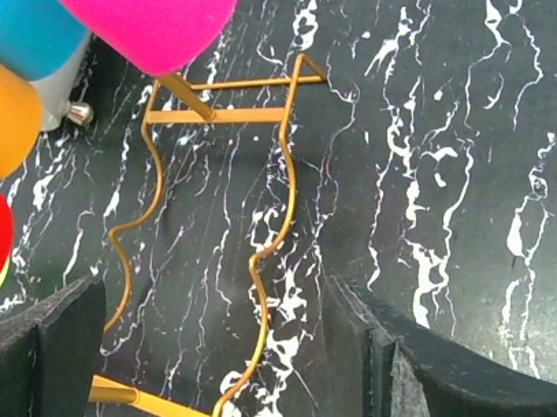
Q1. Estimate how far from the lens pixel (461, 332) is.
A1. 34.3 centimetres

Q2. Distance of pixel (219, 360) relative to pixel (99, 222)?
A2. 20.9 centimetres

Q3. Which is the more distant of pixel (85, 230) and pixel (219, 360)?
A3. pixel (85, 230)

